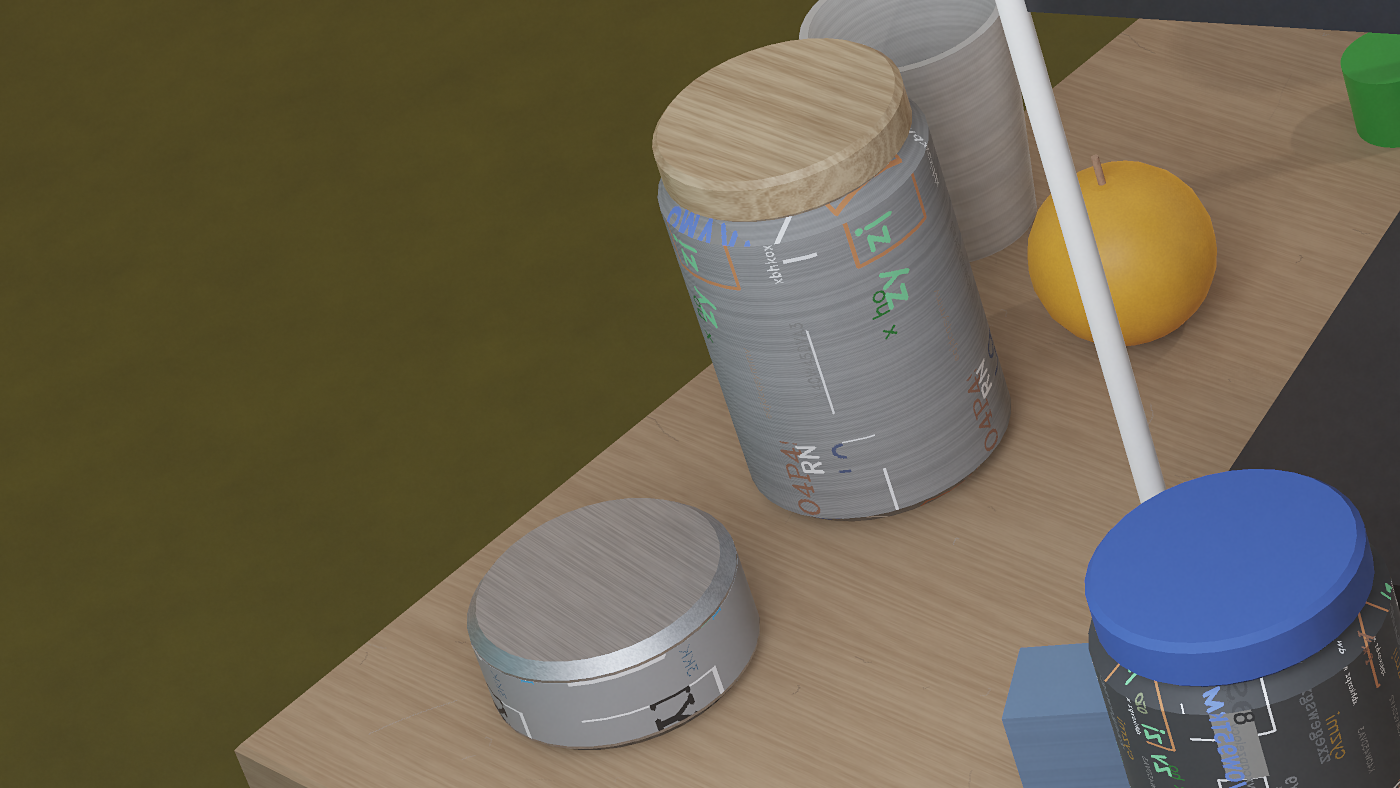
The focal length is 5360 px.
> How far into the scene is the cube at [1061, 721], counting from the camera? Use m. Round it. Answer in JSON.
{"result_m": 1.5}
> What distance is the can at [613, 623] from the camera at? Use m. Round it. Answer in JSON.
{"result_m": 1.6}
> How far away does the jar at [1247, 638] sit from the point where this was shot? Use m. Round it. Answer in JSON.
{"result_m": 1.4}
> Estimate the true distance between the can at [613, 623] and the jar at [1247, 638]. Use m. Round it. Answer in JSON.
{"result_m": 0.3}
> Quick check: how far is the cube at [1061, 721] from the spot at [552, 581]? Use m. Round it. Answer in JSON.
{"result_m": 0.2}
> Say the depth of the spot at [1072, 65]. Use m. Round it. Answer in JSON.
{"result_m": 3.2}
> What's the camera depth reading for the spot at [409, 413]? Use m. Round it. Answer in JSON.
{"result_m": 3.1}
